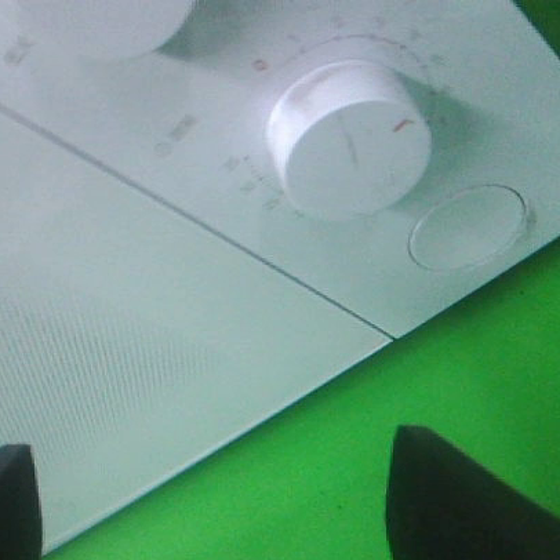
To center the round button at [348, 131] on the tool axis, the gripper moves 35 mm right and 54 mm up.
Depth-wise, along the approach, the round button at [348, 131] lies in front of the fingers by 56 mm.
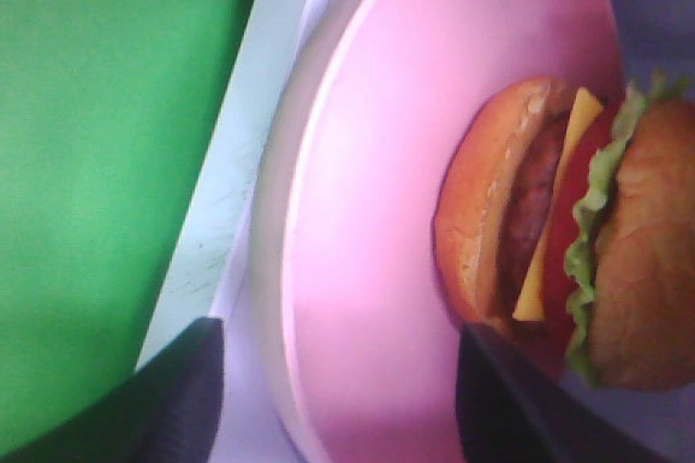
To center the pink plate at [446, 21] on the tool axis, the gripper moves 37 mm right and 57 mm up.
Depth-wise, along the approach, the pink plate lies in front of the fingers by 121 mm.
